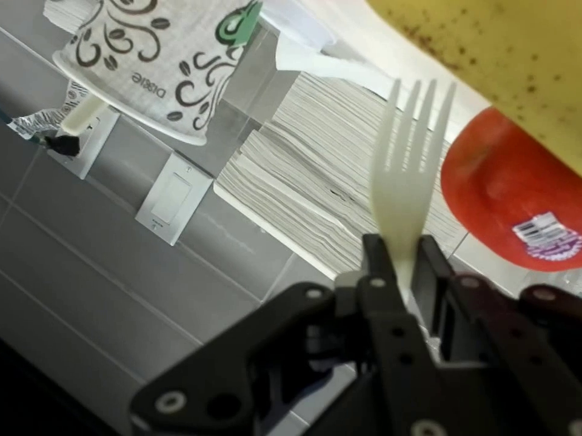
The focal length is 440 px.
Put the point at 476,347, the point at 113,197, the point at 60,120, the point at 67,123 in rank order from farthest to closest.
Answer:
1. the point at 113,197
2. the point at 60,120
3. the point at 67,123
4. the point at 476,347

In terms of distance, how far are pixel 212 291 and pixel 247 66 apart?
0.313 metres

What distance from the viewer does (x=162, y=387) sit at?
0.087m

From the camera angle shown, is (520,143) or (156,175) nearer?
(520,143)

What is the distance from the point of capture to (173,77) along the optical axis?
0.751 feet

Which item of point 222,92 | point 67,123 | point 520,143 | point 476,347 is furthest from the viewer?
point 222,92

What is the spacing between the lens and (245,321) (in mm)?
108

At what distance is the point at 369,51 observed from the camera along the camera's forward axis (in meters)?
0.239

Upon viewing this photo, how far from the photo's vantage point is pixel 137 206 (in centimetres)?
65.8

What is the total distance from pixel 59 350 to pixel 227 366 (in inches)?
29.06

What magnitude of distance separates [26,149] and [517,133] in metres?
0.724

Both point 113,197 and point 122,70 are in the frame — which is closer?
point 122,70

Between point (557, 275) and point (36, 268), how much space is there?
0.727m

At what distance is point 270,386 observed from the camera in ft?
0.332

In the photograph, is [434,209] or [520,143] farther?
[434,209]

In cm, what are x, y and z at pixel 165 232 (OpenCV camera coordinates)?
(-17.8, 2.0, 64.8)

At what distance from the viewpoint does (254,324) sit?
0.106 metres

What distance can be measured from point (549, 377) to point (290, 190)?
40.2cm

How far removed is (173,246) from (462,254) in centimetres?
39.7

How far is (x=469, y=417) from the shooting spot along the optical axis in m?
0.079

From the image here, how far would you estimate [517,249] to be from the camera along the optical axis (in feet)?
0.567

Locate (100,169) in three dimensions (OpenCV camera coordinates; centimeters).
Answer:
(-27.6, -7.0, 66.8)

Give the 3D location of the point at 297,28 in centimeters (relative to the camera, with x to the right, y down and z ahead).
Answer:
(0.5, -13.8, 32.3)
